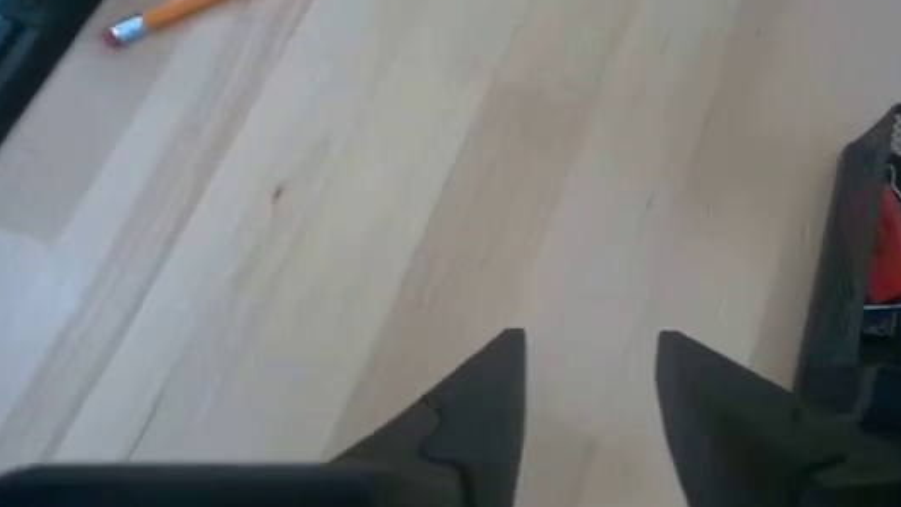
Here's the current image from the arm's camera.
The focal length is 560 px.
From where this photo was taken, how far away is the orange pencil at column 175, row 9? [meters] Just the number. 0.241
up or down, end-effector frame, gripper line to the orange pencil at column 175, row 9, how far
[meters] 0.082 up
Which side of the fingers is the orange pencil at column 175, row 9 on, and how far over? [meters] 0.169 left
